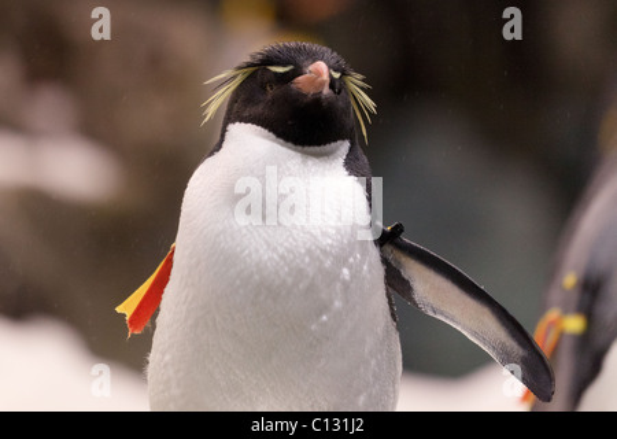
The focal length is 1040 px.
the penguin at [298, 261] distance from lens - 98.6 cm
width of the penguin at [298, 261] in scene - 28.8 cm
